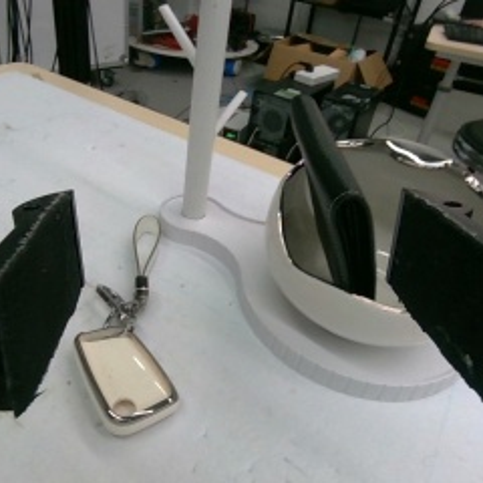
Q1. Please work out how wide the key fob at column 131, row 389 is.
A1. I'd estimate 4 cm.

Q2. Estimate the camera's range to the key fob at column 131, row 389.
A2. It's 24 cm away.

